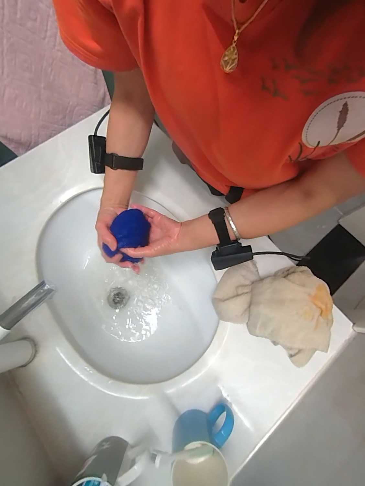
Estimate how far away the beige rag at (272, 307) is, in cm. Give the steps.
Endpoints: (222, 275), (330, 341)
Physical span ≈ 24.3 cm
Span in the image = √((330 − 222)² + (341 − 275)²) = 127 px
Focal length ≈ 210 px
Depth = focal length × physical span / span in the image = 210 × 24.3 / 127 = 40.2 cm
